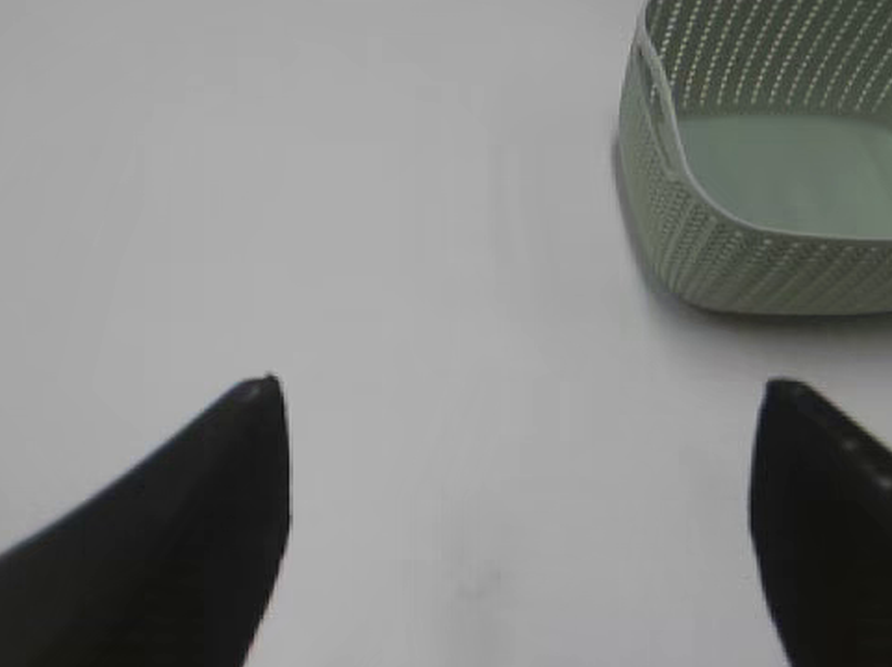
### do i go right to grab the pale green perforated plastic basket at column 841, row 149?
Yep

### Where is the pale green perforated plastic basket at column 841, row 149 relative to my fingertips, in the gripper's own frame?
0.183 m right / 0.076 m down / 0.391 m forward

